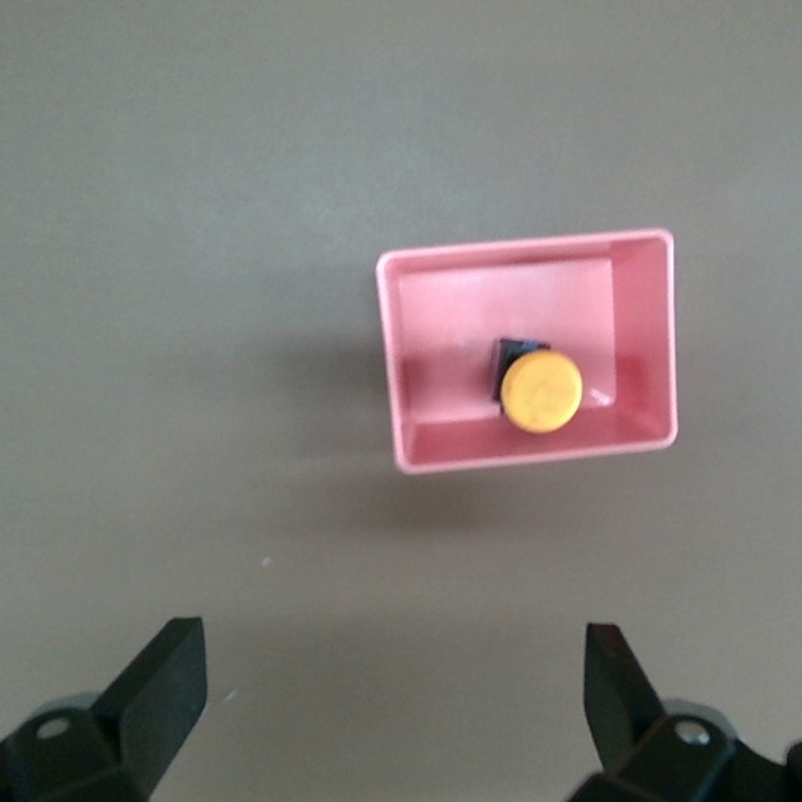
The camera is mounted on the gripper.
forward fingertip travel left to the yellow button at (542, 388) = 15.3cm
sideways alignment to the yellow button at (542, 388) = 5.9cm right
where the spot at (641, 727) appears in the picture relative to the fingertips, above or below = below
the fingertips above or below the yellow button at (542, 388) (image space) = below
